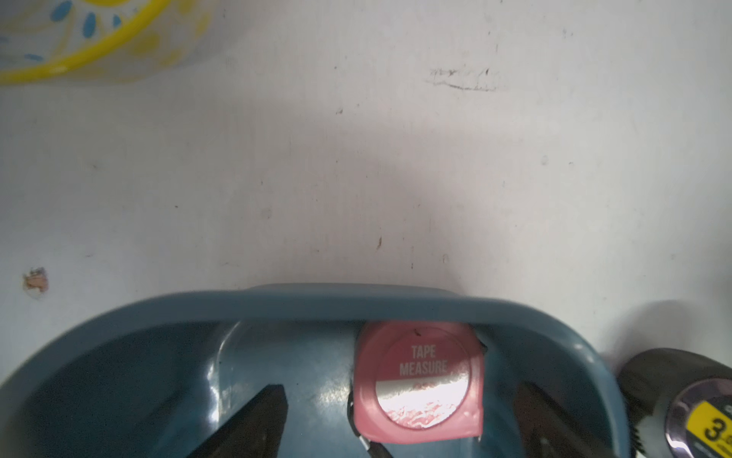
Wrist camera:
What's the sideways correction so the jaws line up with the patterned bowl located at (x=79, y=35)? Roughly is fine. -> Around 11 centimeters left.
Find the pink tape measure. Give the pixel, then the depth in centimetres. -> (x=420, y=376), 10 centimeters
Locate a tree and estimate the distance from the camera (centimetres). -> I don't see a tree.
